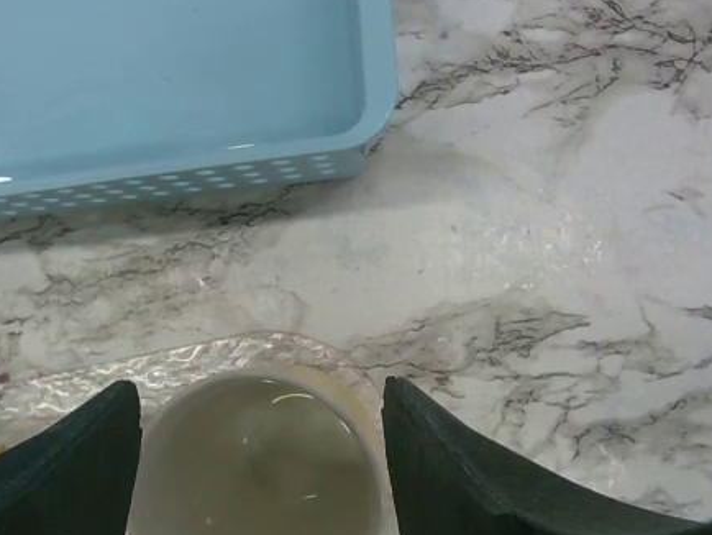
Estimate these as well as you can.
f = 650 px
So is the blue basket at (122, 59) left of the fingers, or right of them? Should be left.
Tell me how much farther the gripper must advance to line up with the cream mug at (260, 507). Still 1.2in.
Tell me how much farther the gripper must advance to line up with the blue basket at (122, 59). Around 8.3in to go.
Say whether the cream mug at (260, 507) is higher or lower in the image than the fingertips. The cream mug at (260, 507) is lower in the image.
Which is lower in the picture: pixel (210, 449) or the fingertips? Pixel (210, 449) is lower in the picture.
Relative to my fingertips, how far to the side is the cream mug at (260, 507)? Close to 0.2in left.
